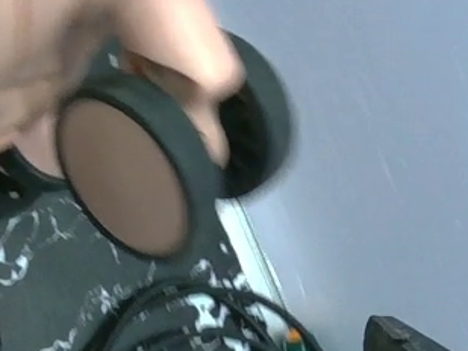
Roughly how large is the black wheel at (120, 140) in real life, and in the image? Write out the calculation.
Actual size ≈ 5.0 cm
Edges: (83, 83), (189, 245)
Apparent size = √((189 − 83)² + (245 − 83)²) = 194 px
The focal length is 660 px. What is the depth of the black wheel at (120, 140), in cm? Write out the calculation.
Depth = focal length × actual size ÷ apparent size = 660 × 5.0 ÷ 194 = 17.0 cm
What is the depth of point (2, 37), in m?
0.130
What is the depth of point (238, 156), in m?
0.189
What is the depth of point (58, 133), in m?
0.184
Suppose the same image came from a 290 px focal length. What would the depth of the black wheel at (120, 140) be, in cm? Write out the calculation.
Depth = focal length × actual size ÷ apparent size = 290 × 5.0 ÷ 194 = 7.5 cm
